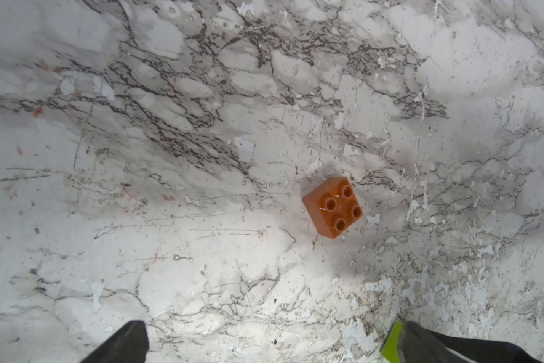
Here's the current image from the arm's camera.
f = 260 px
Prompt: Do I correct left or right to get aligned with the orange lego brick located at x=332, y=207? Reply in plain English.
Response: Relative to the gripper, the orange lego brick located at x=332, y=207 is on the right.

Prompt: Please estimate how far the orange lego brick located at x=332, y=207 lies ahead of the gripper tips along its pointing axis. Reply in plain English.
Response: The approach-axis offset between the TCP and the orange lego brick located at x=332, y=207 is 9.2 centimetres.

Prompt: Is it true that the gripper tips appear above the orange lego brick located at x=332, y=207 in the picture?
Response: No.

